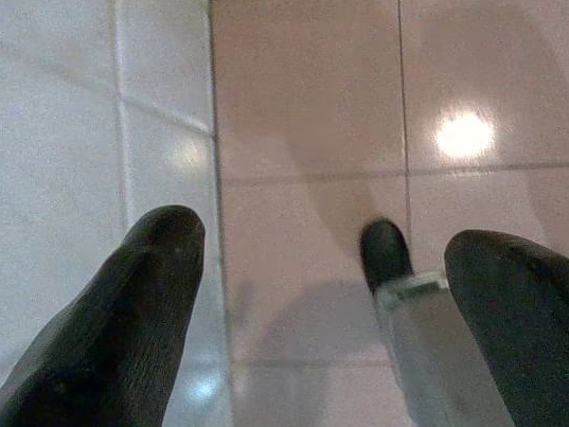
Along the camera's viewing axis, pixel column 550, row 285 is 68 millimetres out.
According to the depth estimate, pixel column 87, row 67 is 376 millimetres from the camera.
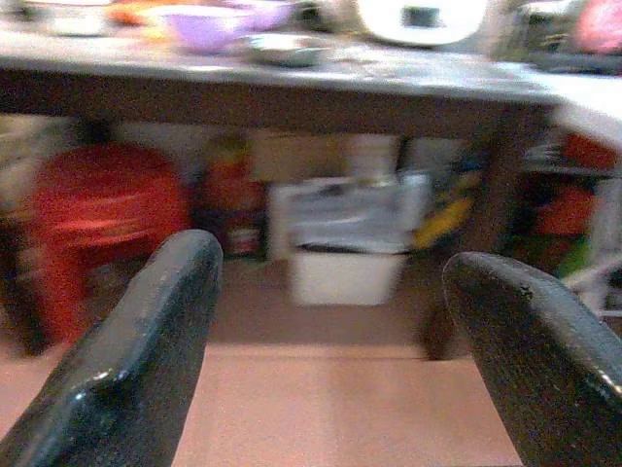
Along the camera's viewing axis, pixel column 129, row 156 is 908 millimetres out.
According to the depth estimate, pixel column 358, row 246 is 1054 millimetres from the camera.
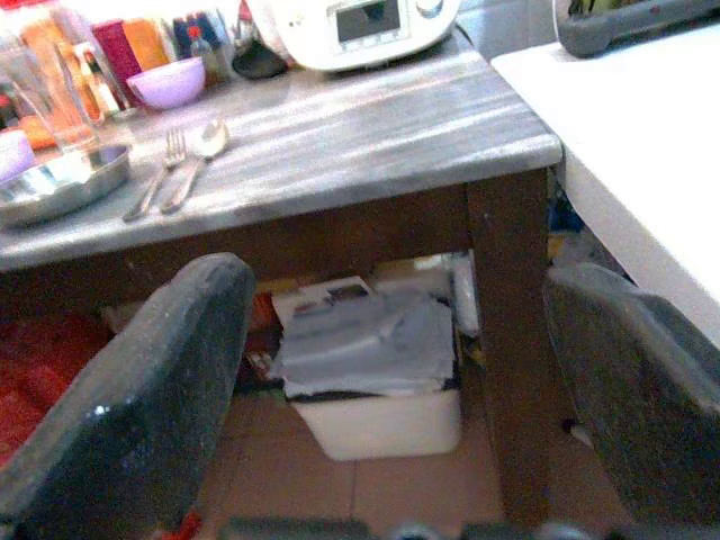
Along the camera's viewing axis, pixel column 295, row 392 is 844 millimetres out.
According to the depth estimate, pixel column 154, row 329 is 67 millimetres from the camera.
